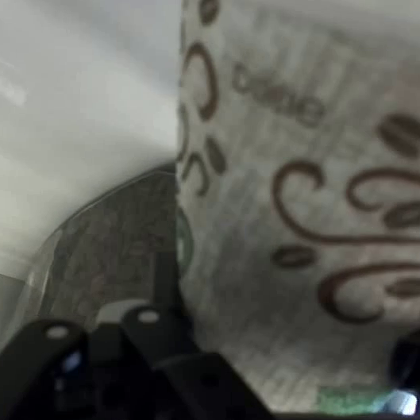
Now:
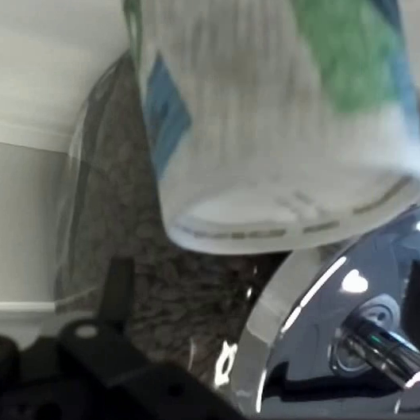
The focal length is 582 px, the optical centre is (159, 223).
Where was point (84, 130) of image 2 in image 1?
[53, 261]
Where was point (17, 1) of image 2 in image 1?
[17, 131]
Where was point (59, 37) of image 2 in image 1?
[47, 169]
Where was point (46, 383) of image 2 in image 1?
on the gripper
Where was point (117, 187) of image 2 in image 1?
[83, 320]
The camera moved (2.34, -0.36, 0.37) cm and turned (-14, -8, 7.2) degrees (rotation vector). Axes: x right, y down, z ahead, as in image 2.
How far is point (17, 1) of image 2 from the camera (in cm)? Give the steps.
Same point in image 1: (17, 131)
Lens distortion: small
With the camera's turn undone = (17, 131) rotated by (14, 8, -7.2) degrees = (74, -4)
Disparity in x = 74 - 17 = 57 px
Pixels from centre = 74 - 159 = -85 px
Depth = (focal length × move right - pixels from centre × move ahead) / disparity = (582 × 2.34 - (-85) × 0.37) / 57 = (1361.88 - (-31.45)) / 57 = 1393.33 / 57 = 24.4 cm
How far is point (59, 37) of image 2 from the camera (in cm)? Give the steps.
Same point in image 1: (47, 169)
Lens distortion: small
With the camera's turn undone = (47, 169) rotated by (14, 8, -7.2) degrees = (111, 32)
Disparity in x = 111 - 59 = 52 px
Pixels from centre = 111 - 159 = -48 px
Depth = (focal length × move right - pixels from centre × move ahead) / disparity = (582 × 2.34 - (-48) × 0.37) / 52 = (1361.88 - (-17.76)) / 52 = 1379.64 / 52 = 26.5 cm
